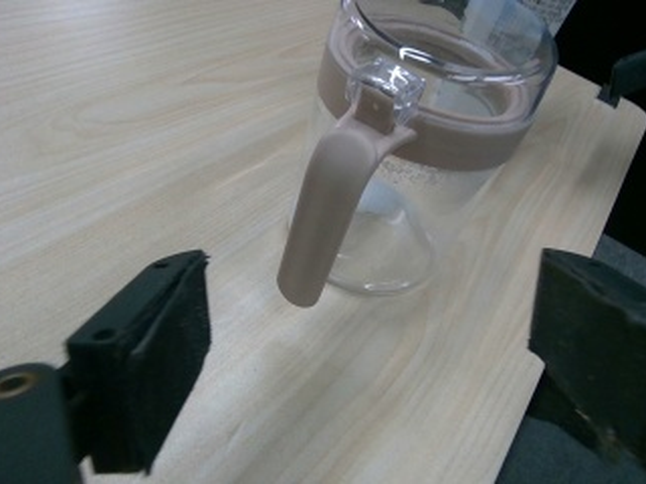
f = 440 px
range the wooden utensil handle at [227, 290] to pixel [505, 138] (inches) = not in view
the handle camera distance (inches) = 5.0
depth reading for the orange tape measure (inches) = no orange tape measure visible
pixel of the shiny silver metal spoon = shiny silver metal spoon not found
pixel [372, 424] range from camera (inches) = 6.3
